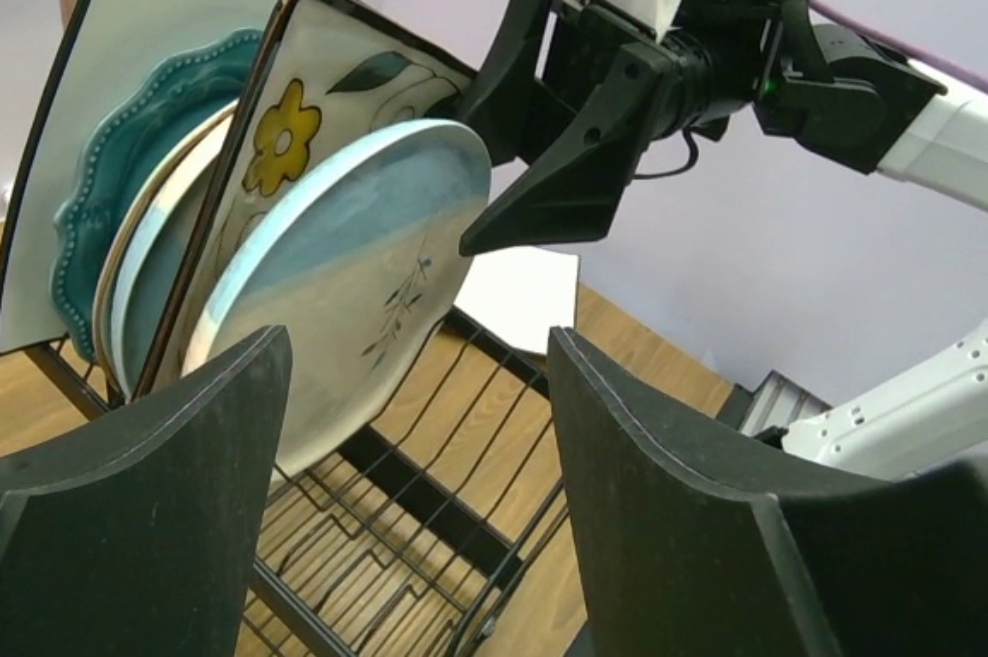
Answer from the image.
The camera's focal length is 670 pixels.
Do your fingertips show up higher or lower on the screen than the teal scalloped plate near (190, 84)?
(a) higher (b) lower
b
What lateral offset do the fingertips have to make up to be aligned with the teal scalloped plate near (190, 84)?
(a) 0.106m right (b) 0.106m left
b
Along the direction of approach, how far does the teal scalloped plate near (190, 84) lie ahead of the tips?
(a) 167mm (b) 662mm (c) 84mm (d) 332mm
a
